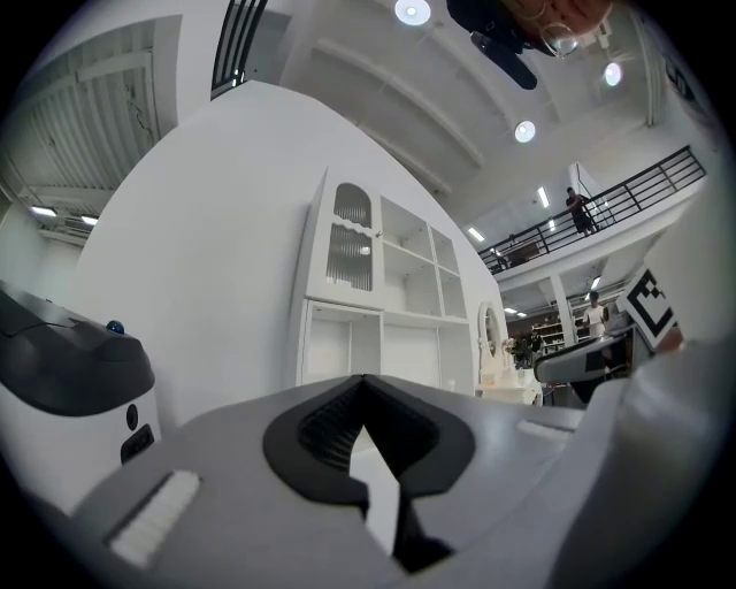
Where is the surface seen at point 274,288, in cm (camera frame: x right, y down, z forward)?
(-38.1, -1.5, 68.5)

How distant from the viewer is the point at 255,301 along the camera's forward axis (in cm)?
62.9

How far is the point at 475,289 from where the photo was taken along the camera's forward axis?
1814mm

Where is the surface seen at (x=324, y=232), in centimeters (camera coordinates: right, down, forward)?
(-14.1, -20.9, 59.0)

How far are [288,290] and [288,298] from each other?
36 millimetres

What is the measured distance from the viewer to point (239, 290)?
1.983 feet

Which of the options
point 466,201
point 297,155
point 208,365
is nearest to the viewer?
point 208,365

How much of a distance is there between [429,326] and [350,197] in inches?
33.19

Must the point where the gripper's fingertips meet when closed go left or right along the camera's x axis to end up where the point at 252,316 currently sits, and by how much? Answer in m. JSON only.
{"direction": "left", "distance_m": 0.446}

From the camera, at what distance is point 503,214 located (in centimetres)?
445.0

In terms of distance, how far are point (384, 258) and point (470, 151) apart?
19.581ft

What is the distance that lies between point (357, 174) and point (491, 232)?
570.3 centimetres

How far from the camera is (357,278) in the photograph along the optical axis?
0.610 m

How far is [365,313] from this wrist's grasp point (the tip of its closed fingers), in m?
0.500

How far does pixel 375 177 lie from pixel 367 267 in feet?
3.778

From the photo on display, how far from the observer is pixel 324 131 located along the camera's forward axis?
3.956ft

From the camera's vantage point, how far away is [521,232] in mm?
3958

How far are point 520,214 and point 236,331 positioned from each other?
22.444ft

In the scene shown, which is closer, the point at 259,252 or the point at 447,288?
the point at 259,252

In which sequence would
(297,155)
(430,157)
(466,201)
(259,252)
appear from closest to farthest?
(259,252), (297,155), (430,157), (466,201)

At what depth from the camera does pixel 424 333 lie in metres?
1.110

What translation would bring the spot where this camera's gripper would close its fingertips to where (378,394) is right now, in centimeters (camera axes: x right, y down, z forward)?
(0.0, 0.6, -1.7)

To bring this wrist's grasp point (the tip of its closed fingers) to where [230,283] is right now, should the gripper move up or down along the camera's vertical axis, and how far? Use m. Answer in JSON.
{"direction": "up", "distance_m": 0.086}

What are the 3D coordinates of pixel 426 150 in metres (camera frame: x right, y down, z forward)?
(1.815, -4.199, 4.145)

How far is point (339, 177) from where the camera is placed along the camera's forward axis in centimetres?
71.9

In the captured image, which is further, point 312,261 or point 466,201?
point 466,201
